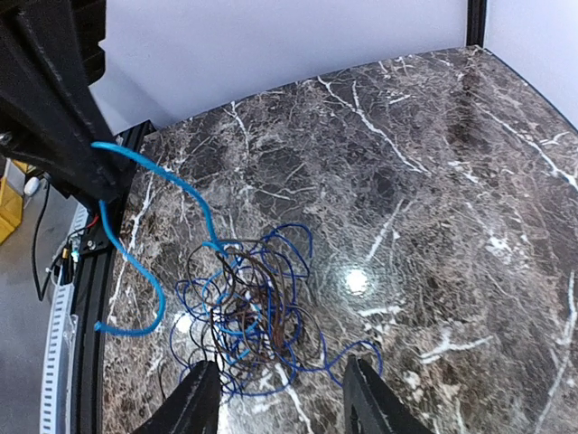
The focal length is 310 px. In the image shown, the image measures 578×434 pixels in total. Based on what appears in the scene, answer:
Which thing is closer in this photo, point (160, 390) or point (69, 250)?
point (160, 390)

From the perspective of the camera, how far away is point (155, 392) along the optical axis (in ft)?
0.883

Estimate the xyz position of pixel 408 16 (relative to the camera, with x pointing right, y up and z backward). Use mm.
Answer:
(248, 389, -479)

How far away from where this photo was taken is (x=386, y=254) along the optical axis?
0.966 feet

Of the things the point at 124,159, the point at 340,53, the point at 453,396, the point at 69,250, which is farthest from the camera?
the point at 340,53

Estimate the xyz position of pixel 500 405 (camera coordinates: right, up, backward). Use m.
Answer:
(0.186, -0.158, -0.182)

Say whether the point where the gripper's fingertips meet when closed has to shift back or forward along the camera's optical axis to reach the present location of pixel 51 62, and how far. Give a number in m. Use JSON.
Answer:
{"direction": "back", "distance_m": 0.024}

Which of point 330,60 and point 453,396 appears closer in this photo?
point 453,396

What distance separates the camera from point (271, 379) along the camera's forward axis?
0.836 feet

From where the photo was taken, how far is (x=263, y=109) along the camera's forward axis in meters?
0.493

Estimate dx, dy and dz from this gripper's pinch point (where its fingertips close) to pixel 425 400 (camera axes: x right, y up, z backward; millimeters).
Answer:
(121, -101, -114)

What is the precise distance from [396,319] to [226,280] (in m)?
0.180

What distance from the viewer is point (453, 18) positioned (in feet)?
1.573

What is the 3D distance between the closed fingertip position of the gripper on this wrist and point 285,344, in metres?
0.188

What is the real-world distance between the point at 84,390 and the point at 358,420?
36.2 centimetres

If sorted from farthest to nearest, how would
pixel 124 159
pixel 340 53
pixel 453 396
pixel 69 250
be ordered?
1. pixel 340 53
2. pixel 69 250
3. pixel 453 396
4. pixel 124 159

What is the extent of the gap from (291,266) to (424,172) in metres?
0.191

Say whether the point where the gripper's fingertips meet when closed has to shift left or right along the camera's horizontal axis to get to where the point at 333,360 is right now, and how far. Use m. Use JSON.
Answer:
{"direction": "right", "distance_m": 0.046}

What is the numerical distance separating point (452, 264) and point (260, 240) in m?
0.206

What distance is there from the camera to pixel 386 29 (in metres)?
0.501

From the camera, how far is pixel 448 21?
0.486 metres

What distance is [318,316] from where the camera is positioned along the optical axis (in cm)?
27.9

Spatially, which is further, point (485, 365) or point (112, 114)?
point (112, 114)

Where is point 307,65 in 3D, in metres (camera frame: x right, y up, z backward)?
(0.052, 0.295, -0.551)

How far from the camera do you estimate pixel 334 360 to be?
25.1 centimetres

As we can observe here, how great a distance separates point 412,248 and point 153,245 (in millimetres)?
313

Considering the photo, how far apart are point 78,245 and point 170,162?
208 mm
